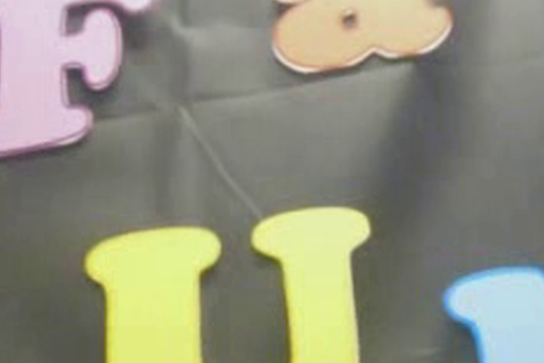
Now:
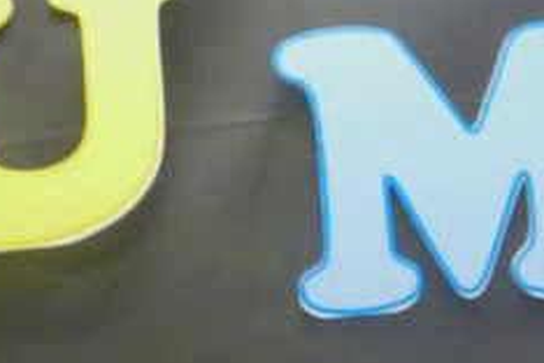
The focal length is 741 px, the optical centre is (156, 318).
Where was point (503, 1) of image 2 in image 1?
out of view
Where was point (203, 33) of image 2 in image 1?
[385, 271]
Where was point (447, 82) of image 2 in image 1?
out of view
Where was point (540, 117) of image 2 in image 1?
out of view
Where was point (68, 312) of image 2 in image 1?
out of view
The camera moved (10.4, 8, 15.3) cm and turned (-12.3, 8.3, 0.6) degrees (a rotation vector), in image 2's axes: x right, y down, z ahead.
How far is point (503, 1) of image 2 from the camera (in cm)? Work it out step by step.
In image 1: out of view, so can't triangulate
Depth by eye ≈ 68.2 cm
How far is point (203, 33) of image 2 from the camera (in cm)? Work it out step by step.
In image 1: (385, 271)
Lens distortion: too large to triangulate
Depth by eye ≈ 72.4 cm
